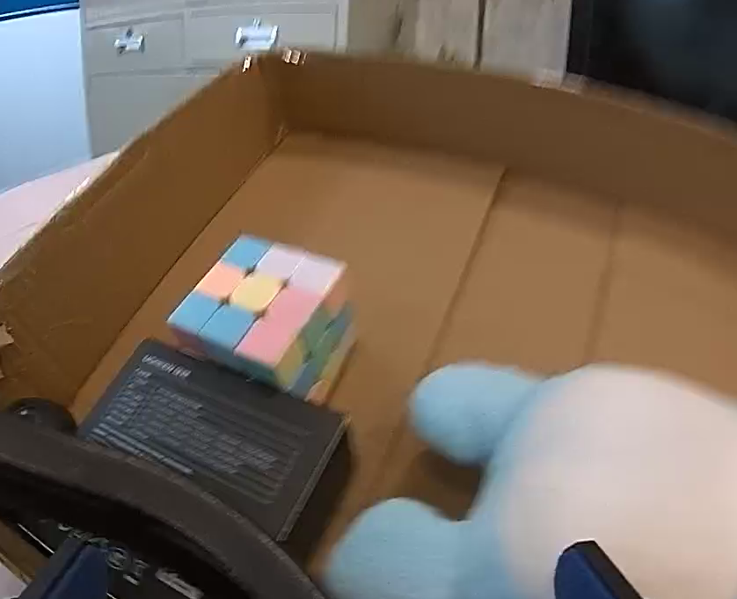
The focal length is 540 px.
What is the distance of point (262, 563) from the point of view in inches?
4.98

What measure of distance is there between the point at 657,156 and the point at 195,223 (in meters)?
0.30

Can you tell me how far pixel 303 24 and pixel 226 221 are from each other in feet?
2.77

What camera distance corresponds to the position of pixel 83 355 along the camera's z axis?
0.26 metres

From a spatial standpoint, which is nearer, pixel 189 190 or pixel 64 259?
pixel 64 259

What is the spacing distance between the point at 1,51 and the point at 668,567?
4.972ft

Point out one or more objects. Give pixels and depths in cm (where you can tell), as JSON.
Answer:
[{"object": "cardboard box", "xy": [551, 111]}, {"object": "blurred blue-and-white plush toy", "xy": [621, 542], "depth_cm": 11.7}]

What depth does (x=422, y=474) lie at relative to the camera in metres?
0.22

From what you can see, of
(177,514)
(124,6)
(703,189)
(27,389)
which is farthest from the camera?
(124,6)

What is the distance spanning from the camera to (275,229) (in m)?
0.34

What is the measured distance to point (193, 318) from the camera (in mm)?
210

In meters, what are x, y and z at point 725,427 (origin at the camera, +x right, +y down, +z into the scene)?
(0.107, 0.034, 0.134)

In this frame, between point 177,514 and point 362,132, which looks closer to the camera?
point 177,514

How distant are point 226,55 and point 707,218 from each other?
1.05 metres

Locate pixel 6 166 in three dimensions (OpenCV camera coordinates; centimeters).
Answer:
(-95.1, -39.1, 120.2)

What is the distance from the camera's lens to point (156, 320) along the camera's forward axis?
291 millimetres

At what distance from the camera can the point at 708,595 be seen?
10.5 cm

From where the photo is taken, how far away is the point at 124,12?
1125mm
